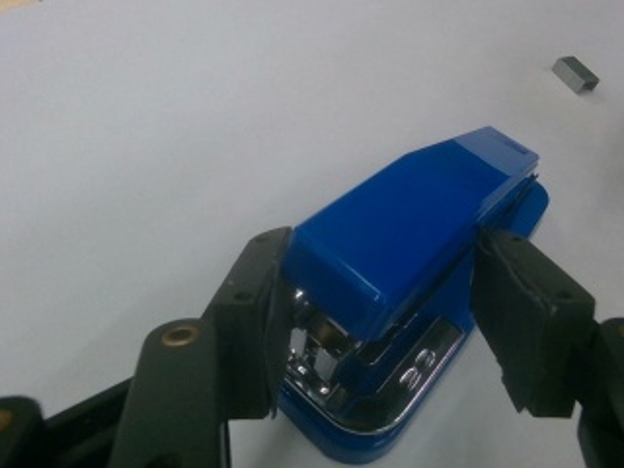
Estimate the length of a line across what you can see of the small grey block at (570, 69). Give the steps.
Actual size ≈ 2.7 cm
Edge pixels: (559, 58), (592, 91)
Size in the image = √((592 - 559)² + (91 - 58)²) = 47 px
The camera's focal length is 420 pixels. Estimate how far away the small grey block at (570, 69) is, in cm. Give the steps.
Distance from the camera = focal length · actual size / size in the image = 420 · 2.7 / 47 = 24.1 cm
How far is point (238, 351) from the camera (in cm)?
7.1
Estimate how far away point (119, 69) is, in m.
0.20
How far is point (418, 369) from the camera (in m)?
0.12
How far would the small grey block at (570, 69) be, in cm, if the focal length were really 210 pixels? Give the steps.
Distance from the camera = focal length · actual size / size in the image = 210 · 2.7 / 47 = 12.1 cm
